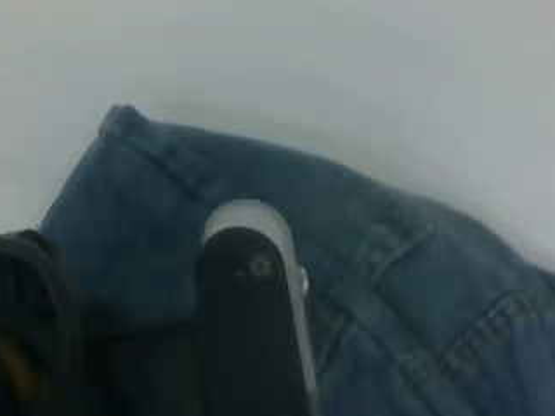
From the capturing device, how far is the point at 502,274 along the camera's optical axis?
405 mm

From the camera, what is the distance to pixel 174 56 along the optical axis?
49.7 cm

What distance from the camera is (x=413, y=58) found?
480mm

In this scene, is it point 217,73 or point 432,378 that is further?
point 217,73

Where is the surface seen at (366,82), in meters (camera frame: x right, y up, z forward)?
(0.039, 0.055, 0.478)

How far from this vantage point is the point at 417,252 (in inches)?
15.94

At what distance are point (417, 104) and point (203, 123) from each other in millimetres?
94

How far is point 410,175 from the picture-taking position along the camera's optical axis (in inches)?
18.05

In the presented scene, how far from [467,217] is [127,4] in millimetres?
195

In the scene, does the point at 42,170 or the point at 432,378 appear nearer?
the point at 432,378

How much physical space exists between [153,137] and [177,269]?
2.22 inches

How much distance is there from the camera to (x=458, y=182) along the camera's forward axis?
1.492 ft

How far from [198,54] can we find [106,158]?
8.4cm

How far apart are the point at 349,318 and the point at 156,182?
9.8cm

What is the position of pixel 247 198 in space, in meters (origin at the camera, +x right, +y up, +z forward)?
(-0.012, 0.004, 0.421)

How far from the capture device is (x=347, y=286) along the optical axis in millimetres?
400

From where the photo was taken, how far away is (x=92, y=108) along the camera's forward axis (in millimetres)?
493

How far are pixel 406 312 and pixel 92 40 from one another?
21.3 cm

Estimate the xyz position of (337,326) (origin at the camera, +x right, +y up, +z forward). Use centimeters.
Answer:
(2.3, -4.5, 39.6)

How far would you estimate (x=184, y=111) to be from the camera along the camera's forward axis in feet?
1.593
